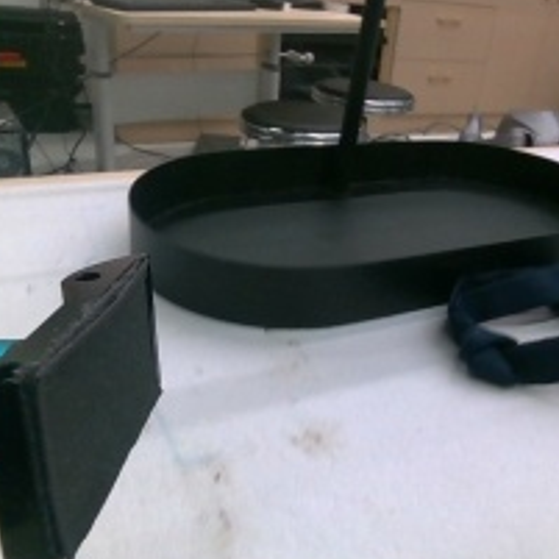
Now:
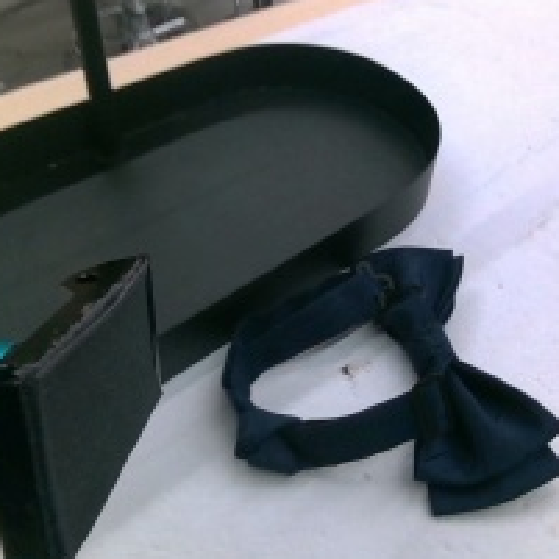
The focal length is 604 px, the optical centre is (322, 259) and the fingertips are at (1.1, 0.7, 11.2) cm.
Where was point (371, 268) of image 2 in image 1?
out of view
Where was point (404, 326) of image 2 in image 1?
out of view
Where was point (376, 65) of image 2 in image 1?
out of view
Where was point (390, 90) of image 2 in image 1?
out of view
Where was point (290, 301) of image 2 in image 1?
[501, 275]
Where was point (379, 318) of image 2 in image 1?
out of view
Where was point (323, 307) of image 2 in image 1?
[534, 281]
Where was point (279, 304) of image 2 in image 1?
[491, 276]
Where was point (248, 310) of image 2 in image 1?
[462, 274]
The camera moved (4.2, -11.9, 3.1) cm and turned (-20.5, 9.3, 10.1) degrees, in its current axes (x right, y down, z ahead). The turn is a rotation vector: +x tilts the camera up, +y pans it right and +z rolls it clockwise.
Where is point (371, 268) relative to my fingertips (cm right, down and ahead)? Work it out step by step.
In image 1: out of view, so can't triangulate
Depth by eye: about 24.8 cm
Right of the camera = (x - centre x) * depth / focal length = (371 - 322) * 24.8 / 604 = 2.0 cm
Down from the camera = (y - centre y) * depth / focal length = (268 - 259) * 24.8 / 604 = 0.4 cm
Offset = (right, down, depth) - fingertips = (2.0, 0.4, 24.8) - (1.1, 0.7, 11.2) = (0.9, -0.3, 13.6) cm
Would the fingertips close on that exact spot? no
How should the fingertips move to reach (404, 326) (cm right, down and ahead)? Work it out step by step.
In image 1: out of view, so can't triangulate
Depth by eye: about 23.9 cm
Right of the camera = (x - centre x) * depth / focal length = (404 - 322) * 23.9 / 604 = 3.2 cm
Down from the camera = (y - centre y) * depth / focal length = (326 - 259) * 23.9 / 604 = 2.7 cm
Offset = (right, down, depth) - fingertips = (3.2, 2.7, 23.9) - (1.1, 0.7, 11.2) = (2.1, 2.0, 12.7) cm
Would the fingertips close on that exact spot? no
